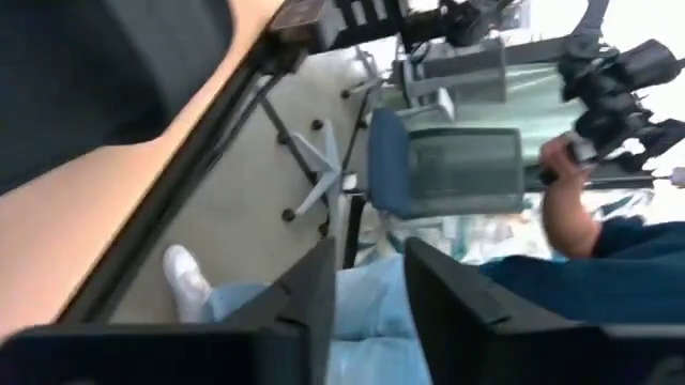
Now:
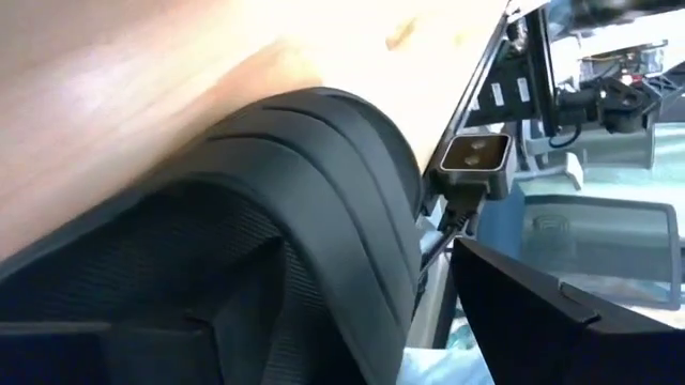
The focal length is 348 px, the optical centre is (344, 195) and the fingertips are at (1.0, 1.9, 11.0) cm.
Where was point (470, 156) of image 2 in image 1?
[296, 17]
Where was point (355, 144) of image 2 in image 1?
out of view
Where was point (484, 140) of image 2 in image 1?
[309, 5]
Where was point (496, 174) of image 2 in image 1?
[314, 26]
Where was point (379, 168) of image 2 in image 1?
out of view
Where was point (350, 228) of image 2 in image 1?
out of view
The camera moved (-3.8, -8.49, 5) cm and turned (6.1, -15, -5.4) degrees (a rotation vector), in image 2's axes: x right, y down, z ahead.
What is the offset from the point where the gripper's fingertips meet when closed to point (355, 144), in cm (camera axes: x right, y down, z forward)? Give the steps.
In image 1: out of view, so can't triangulate
Depth by eye ~ 10.7 cm
Right of the camera = (x - centre x) * depth / focal length = (355 - 344) * 10.7 / 348 = 0.3 cm
Down from the camera = (y - centre y) * depth / focal length = (144 - 195) * 10.7 / 348 = -1.6 cm
Offset = (right, down, depth) - fingertips = (0.3, -1.6, 10.7) - (1.0, 1.9, 11.0) = (-0.7, -3.5, -0.3) cm
Between the fingers? no
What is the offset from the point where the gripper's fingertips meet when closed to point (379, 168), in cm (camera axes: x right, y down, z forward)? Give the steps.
In image 1: out of view, so can't triangulate
Depth by eye ~ 11.4 cm
Right of the camera = (x - centre x) * depth / focal length = (379 - 344) * 11.4 / 348 = 1.1 cm
Down from the camera = (y - centre y) * depth / focal length = (168 - 195) * 11.4 / 348 = -0.9 cm
Offset = (right, down, depth) - fingertips = (1.1, -0.9, 11.4) - (1.0, 1.9, 11.0) = (0.1, -2.8, 0.4) cm
Between the fingers? no
